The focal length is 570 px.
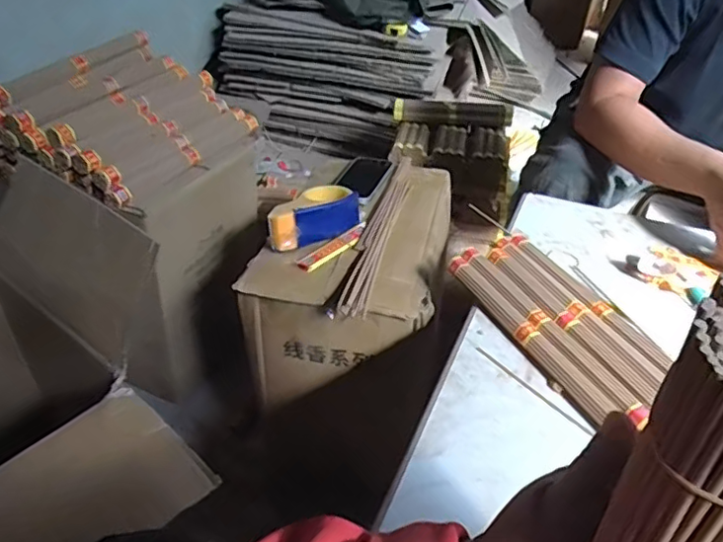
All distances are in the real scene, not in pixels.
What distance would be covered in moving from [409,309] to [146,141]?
0.509 m

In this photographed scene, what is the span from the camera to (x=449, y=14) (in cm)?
184.3

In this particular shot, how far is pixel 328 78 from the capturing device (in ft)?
6.127

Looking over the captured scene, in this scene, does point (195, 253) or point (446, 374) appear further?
point (195, 253)

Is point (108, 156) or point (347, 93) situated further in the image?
point (347, 93)

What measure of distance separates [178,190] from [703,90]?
904mm

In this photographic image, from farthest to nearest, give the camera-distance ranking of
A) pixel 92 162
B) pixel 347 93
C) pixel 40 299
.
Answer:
pixel 347 93 > pixel 92 162 > pixel 40 299

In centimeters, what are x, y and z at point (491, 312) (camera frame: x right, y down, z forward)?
(15.6, 5.0, 69.5)

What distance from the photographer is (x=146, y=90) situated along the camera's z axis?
0.991 m

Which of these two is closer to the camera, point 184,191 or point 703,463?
point 703,463

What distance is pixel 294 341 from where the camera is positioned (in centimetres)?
82.9

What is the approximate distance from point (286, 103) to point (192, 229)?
1.064 meters

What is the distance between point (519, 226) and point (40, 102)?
74.5 centimetres

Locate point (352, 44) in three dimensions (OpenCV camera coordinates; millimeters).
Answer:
(-30, -701, 1783)

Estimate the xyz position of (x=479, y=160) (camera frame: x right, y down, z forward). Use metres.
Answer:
(0.285, -0.268, 1.401)

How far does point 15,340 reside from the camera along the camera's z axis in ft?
2.620

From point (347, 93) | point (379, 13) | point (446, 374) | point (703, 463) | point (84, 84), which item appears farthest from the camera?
point (347, 93)

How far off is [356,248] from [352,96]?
1.175 metres

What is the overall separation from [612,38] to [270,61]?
129.0 cm

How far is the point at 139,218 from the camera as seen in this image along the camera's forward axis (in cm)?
88.2

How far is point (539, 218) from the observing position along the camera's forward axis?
0.885 meters

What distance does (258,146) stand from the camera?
190.6 cm

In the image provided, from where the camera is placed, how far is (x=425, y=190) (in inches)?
39.16
